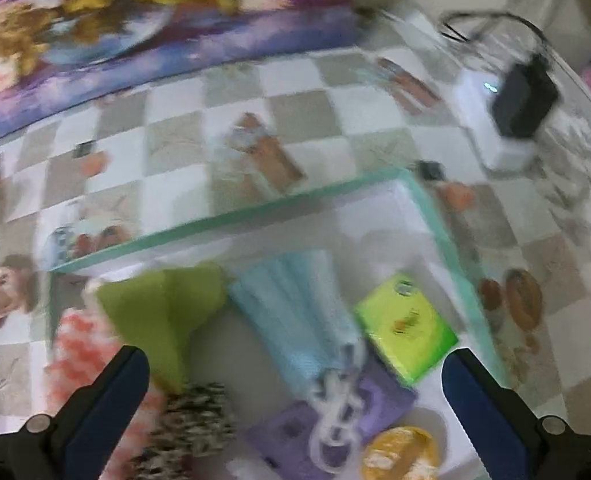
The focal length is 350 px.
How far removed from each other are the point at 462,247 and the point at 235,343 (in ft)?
0.617

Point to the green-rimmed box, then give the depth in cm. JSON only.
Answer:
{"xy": [382, 228], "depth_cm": 26.2}

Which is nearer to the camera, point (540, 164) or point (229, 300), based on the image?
point (229, 300)

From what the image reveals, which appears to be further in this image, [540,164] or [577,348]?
[540,164]

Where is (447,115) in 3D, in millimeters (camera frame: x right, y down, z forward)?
(153, -126, 317)

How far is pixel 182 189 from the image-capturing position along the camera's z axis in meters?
0.284

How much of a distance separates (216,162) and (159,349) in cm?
17.4

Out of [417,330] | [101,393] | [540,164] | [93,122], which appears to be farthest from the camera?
[93,122]

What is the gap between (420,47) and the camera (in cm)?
36.6

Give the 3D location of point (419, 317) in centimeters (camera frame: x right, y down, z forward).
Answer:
(7.9, 4.9, 21.0)

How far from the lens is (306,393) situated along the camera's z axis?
187 mm

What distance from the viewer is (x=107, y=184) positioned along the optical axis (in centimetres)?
29.1

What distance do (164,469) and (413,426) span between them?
0.157 m

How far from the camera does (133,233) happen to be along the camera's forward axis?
0.270 meters

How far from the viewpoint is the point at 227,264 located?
253mm

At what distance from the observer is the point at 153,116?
32.4 cm

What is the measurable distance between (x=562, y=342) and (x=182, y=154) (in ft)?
1.209

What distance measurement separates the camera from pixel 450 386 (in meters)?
0.099
